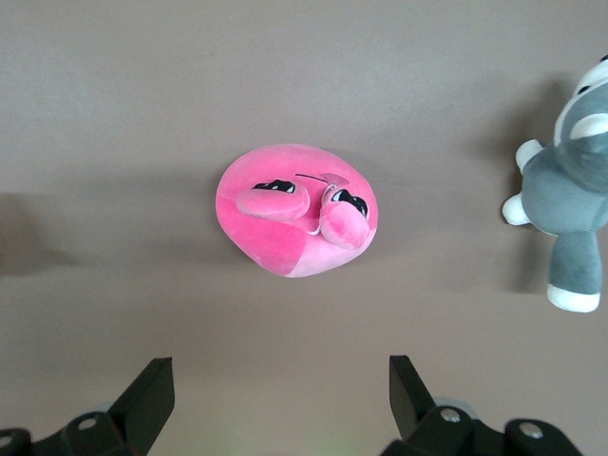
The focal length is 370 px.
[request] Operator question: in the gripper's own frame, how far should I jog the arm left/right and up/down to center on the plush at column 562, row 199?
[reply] 304 millimetres right, 65 millimetres up.
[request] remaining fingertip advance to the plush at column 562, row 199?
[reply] 255 millimetres.
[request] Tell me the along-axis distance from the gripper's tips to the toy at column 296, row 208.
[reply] 147 millimetres.
